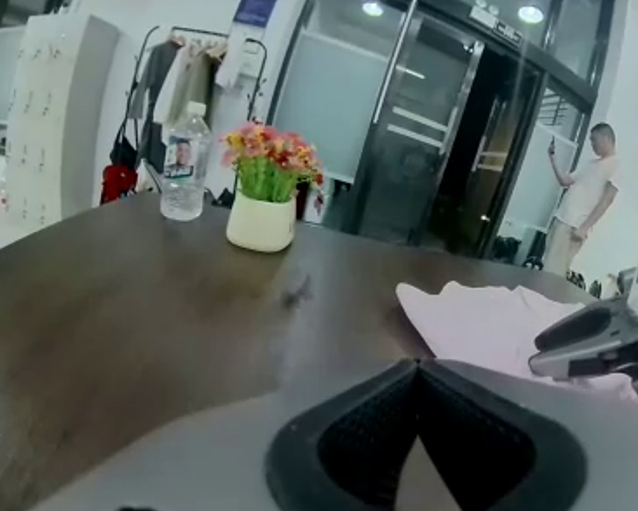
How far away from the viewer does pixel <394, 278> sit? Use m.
Approximately 0.430m.

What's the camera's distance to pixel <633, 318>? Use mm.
122mm or so.

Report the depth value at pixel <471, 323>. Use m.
Maybe 0.311m.

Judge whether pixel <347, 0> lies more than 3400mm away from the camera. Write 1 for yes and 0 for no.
0

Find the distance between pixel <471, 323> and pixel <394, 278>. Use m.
Approximately 0.152m.

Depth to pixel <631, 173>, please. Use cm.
About 174.8cm.

